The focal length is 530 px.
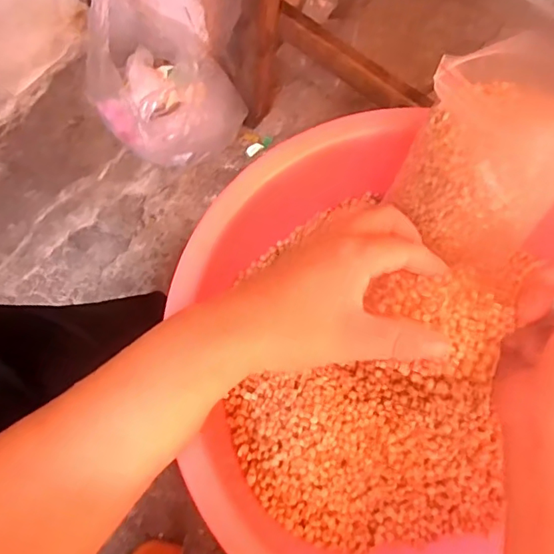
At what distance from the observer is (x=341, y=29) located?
39.79 inches

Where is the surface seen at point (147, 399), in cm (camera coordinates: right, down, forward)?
(-6.5, 6.0, 26.6)

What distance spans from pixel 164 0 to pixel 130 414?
0.733m

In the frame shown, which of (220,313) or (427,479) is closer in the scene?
(220,313)

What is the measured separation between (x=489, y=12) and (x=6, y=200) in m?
0.996

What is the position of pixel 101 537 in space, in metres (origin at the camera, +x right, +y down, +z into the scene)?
(-0.093, 0.137, 0.286)

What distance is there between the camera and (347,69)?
0.728 metres

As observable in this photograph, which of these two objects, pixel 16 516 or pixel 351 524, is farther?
pixel 351 524

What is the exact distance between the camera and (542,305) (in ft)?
1.016

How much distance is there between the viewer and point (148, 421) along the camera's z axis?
0.870 feet

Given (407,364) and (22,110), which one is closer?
(407,364)

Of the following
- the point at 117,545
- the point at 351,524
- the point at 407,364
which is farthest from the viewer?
the point at 117,545

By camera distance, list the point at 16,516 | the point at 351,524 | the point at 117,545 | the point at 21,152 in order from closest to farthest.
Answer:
the point at 16,516 < the point at 351,524 < the point at 117,545 < the point at 21,152

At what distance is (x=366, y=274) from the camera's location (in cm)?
28.3

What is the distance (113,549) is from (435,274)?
2.228 ft

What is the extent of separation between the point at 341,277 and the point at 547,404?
0.126 metres

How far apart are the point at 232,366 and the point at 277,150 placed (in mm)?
160

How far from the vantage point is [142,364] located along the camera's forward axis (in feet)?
0.911

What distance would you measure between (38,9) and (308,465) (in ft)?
3.315

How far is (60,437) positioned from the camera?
10.52 inches

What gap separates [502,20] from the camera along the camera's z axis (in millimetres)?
1052

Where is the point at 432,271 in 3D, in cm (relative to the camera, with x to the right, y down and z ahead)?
(9.3, -0.4, 31.9)

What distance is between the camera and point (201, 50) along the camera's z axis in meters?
0.814
